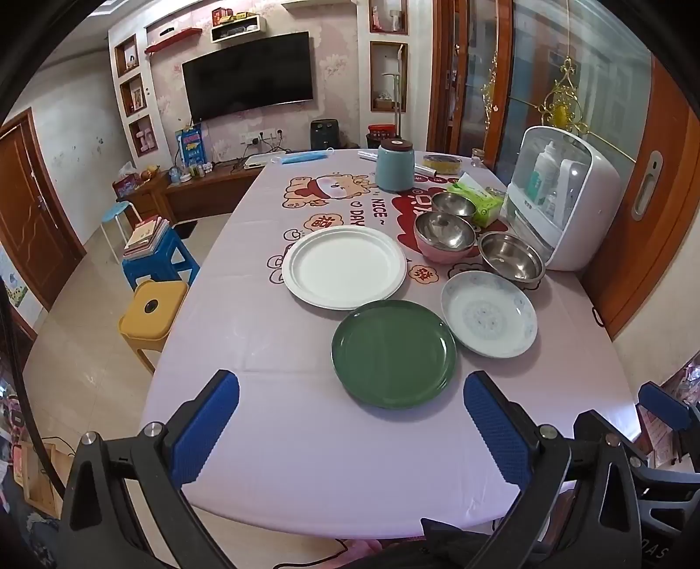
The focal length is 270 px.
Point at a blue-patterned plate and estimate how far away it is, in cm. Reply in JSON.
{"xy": [488, 318], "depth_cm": 40.7}
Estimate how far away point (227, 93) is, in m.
1.556
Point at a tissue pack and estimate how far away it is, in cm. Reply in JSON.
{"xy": [479, 199], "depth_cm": 56.4}
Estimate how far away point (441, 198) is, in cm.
57.6
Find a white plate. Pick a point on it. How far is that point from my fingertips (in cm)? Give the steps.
Where the fingertips would meet: at (347, 366), depth: about 13.1 cm
White plate: at (344, 266), depth: about 49.9 cm
Ahead = object depth - fingertip depth = 49.9 - 13.1 = 36.8 cm
Right of the fingertips: about -0.7 cm
Down from the fingertips: about -9.0 cm
Straight-line distance = sqrt(ahead^2 + right^2 + down^2) = sqrt(36.8^2 + (-0.7)^2 + (-9.0)^2) = 37.9 cm
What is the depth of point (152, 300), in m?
0.857
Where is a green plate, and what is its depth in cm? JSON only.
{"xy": [393, 352], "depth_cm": 36.8}
